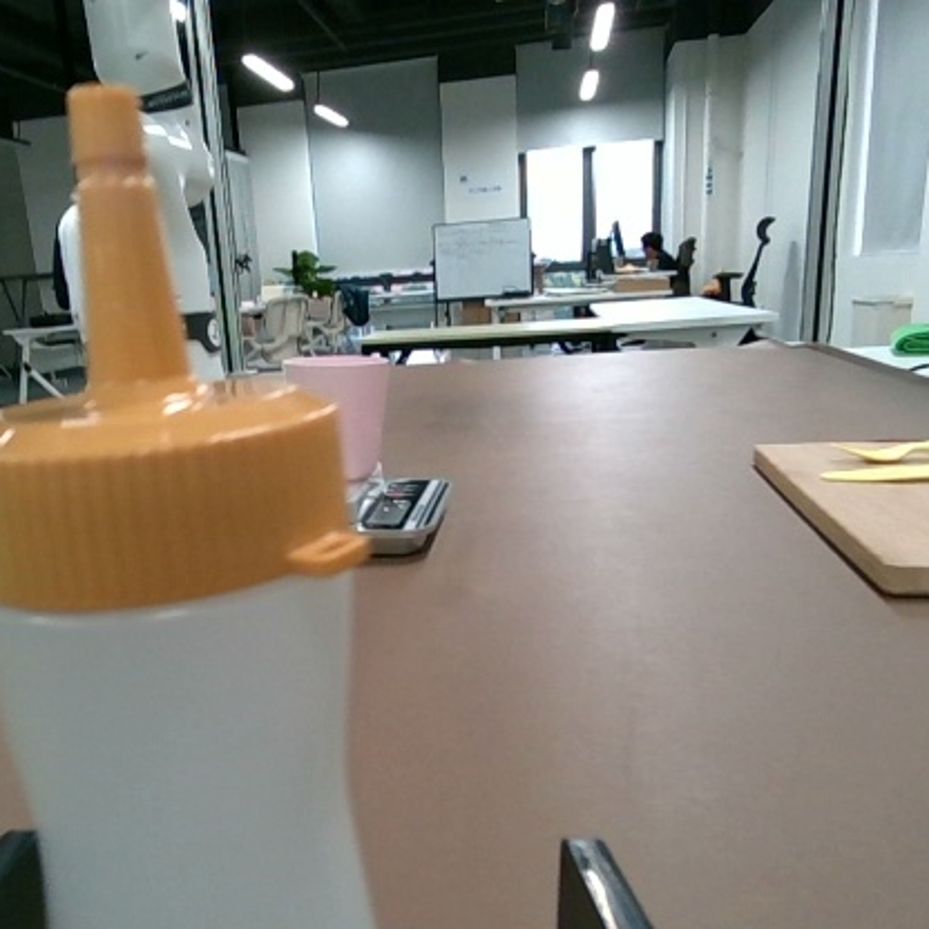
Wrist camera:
Operator question: how far should I jog the arm left/right and up/down to center on the orange cap at pixel <148, 490>?
[1] 2cm to the left; 7cm up
[2] 2cm to the left; 7cm down
[1]
left or right to line up w/ the bottle at pixel <157, 541>?
[1] left
[2] right
[1]
Homework: in the wrist camera image, how far above or below the gripper axis is the bottle at pixel <157, 541>?
[1] 7cm down
[2] 7cm up
[2]
